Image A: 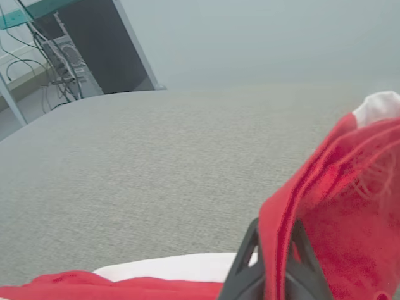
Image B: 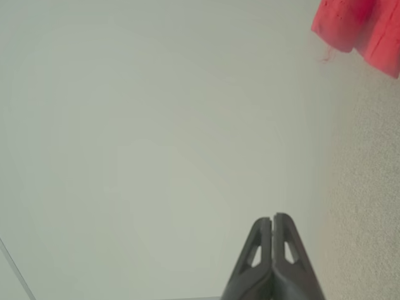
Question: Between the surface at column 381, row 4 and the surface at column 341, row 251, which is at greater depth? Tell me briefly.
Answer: Probably the surface at column 341, row 251.

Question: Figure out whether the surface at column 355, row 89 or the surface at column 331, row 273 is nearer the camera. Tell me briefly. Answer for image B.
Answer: It looks like the surface at column 355, row 89 is nearer.

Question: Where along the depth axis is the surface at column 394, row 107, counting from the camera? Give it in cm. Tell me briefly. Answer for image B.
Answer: Roughly 22.2cm.

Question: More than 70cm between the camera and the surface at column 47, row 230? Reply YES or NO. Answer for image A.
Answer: NO.

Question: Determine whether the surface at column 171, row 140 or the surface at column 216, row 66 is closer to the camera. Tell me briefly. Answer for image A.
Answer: The surface at column 171, row 140 is closer.

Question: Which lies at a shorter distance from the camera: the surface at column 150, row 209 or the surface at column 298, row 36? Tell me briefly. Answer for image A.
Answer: It's the surface at column 150, row 209.

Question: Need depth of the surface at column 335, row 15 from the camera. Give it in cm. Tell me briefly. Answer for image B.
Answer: I'd estimate 15.5cm.

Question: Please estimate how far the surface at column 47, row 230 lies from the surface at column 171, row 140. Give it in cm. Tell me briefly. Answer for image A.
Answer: Just about 15.6cm.

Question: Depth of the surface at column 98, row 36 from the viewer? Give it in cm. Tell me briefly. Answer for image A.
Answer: Somewhere near 148.8cm.

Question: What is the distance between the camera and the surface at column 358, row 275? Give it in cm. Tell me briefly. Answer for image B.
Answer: Roughly 28.1cm.

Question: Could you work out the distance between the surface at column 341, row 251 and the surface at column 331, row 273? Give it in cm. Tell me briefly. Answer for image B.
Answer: The distance is about 5.8cm.

